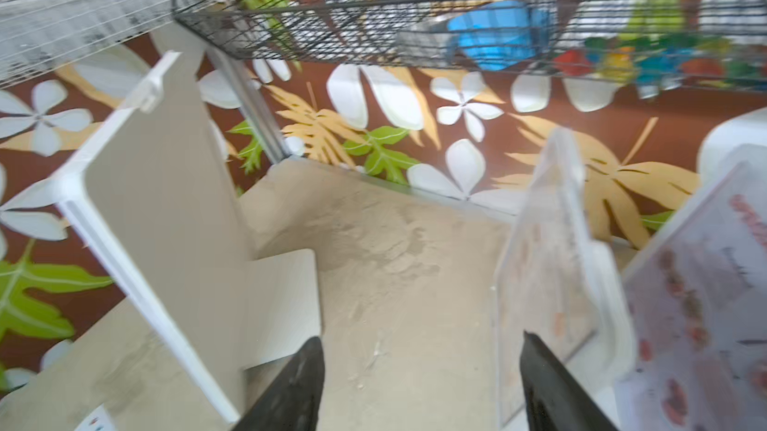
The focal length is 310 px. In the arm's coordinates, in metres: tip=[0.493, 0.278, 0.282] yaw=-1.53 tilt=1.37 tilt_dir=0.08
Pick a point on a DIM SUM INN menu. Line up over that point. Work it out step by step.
DIM SUM INN menu: at (747, 294)
Going straight down, the gripper lands: below the picture
Error right in the picture ≈ 0.178 m
Error up in the picture ≈ 0.062 m
Picture right, in the arm's axes = (cos(yaw), sin(yaw)) = (cos(-1.53), sin(-1.53)) = (0.041, -0.999)
Picture up, in the arm's axes = (-sin(yaw), cos(yaw)) = (0.999, 0.041)
Move = error right * picture right + error up * picture up = 0.178 * (0.041, -0.999) + 0.062 * (0.999, 0.041) = (0.069, -0.175) m
New position = tip + move = (0.493, 0.278) + (0.069, -0.175) = (0.562, 0.103) m
Length of the move = sqrt(0.069^2 + (-0.175)^2) = 0.188 m
Already lined up (within 0.02 m)? 0.188 >= 0.02, so no
